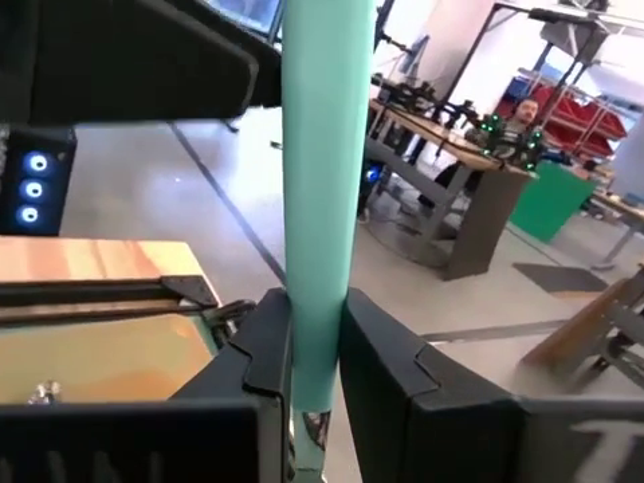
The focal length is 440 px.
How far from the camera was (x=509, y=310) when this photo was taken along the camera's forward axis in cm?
314.4

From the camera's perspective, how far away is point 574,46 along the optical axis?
3970mm

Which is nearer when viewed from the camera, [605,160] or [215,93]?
[215,93]

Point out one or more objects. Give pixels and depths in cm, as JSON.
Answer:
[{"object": "mint-teal handle", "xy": [321, 175], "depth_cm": 9.2}]

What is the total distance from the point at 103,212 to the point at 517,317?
271.1cm

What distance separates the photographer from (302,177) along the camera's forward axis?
93 mm

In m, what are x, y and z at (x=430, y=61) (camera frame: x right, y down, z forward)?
(1.018, -1.721, 4.264)

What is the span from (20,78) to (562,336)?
2896 mm

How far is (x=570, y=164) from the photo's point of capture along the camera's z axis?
4743 millimetres

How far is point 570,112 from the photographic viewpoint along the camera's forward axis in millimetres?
4834

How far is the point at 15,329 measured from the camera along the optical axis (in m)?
0.387

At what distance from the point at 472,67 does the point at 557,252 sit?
210.0 cm

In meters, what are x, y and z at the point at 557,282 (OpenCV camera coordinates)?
(2.039, 0.357, 4.002)

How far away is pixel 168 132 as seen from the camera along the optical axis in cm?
365.4

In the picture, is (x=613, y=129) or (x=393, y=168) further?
(x=613, y=129)

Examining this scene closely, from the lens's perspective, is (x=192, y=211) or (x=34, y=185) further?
(x=192, y=211)

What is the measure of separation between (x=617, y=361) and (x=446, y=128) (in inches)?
78.89

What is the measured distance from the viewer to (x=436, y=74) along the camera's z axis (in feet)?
14.037
